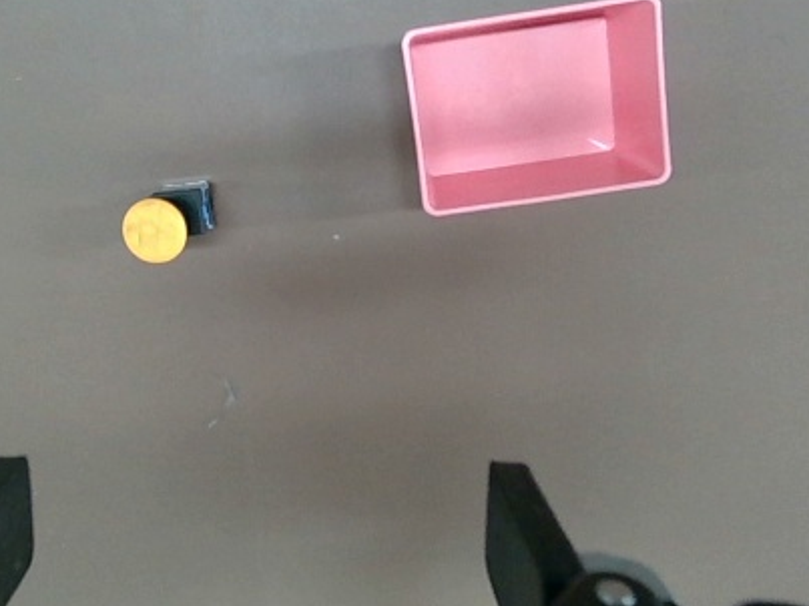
Which border of the image, right or left, is farther from the yellow button near [155, 227]?

right

To move the pink box near [538, 105] toward the frame edge it is already nearest, should the wrist yaw right or left?

left

